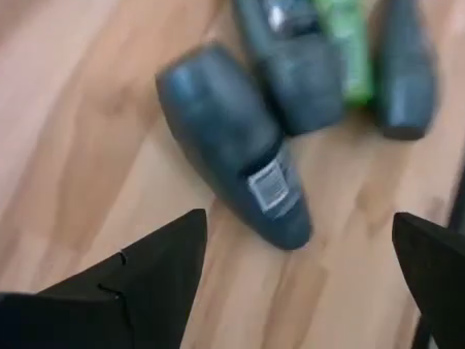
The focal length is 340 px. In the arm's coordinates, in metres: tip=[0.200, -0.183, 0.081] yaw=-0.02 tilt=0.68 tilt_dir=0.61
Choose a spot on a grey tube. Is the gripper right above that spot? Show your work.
Grey tube: at (238, 144)
Going straight down, the gripper lands at: (208, 206)
Offset right in the picture ~ -0.001 m
Offset up in the picture ~ 0.030 m
Picture right, in the arm's axes = (cos(yaw), sin(yaw)) = (cos(-0.02), sin(-0.02)) = (1.000, -0.020)
Picture up, in the arm's axes = (-sin(yaw), cos(yaw)) = (0.020, 1.000)
Move = offset right * picture right + offset up * picture up = -0.001 * (1.000, -0.020) + 0.030 * (0.020, 1.000) = (0.000, 0.030) m
Goal = tip + move = (0.200, -0.183) + (0.000, 0.030) = (0.200, -0.153) m
Length of the move = sqrt(0.000**2 + 0.030**2) = 0.030 m
Lined up (within 0.02 m)? 0.030 >= 0.02, so no
